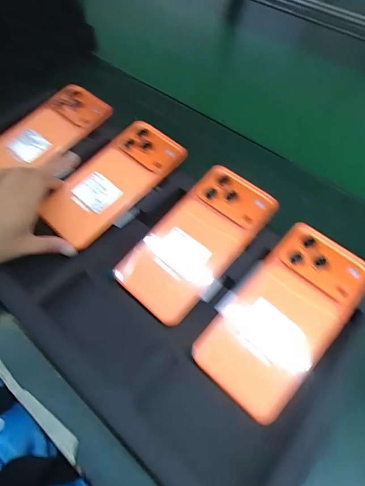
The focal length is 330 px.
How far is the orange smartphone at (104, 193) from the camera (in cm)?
36.5
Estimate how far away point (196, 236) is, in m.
0.317
